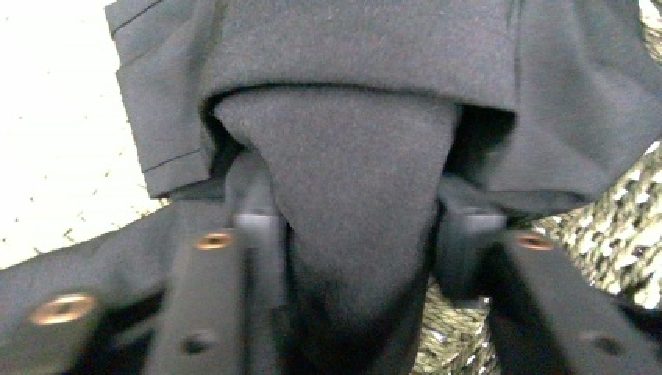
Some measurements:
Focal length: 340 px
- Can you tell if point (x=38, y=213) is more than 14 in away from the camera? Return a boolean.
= false
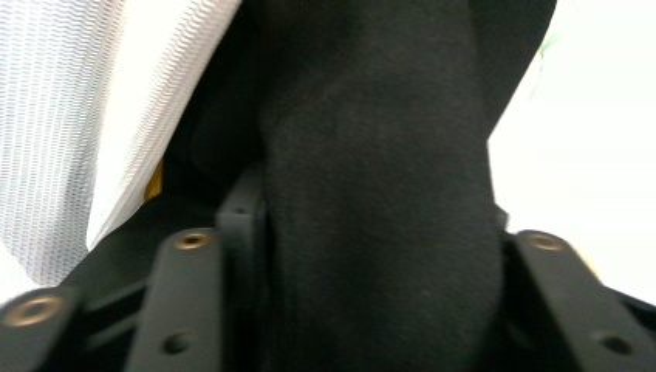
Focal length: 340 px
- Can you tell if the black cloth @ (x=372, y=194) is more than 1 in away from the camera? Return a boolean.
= true
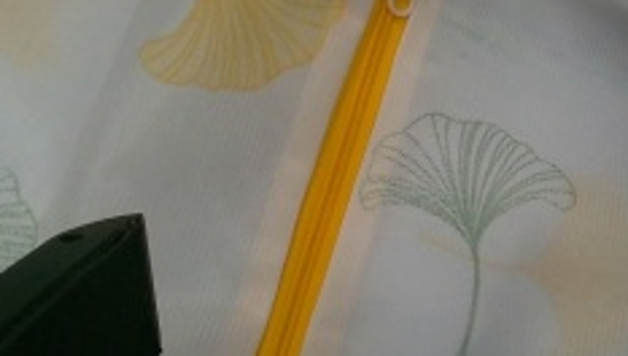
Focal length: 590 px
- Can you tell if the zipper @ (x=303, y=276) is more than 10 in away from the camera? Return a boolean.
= false
